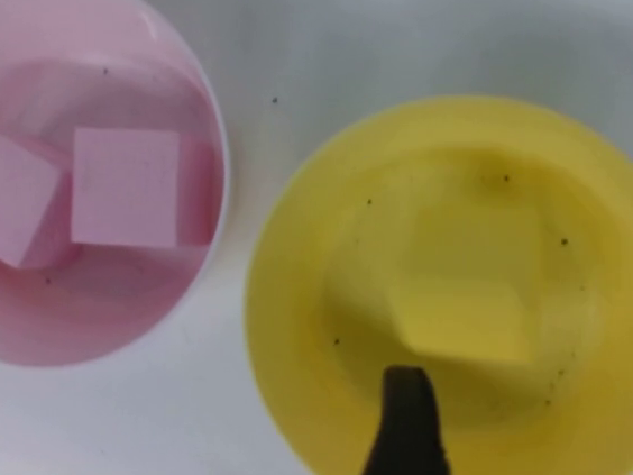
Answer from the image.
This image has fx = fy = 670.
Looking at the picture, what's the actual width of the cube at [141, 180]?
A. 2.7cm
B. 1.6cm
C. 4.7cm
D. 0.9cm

C

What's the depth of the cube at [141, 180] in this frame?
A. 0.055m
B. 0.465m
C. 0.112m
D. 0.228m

D

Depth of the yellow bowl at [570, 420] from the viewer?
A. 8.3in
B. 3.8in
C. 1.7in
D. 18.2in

A

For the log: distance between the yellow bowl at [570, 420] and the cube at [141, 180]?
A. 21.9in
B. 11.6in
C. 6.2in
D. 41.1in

C

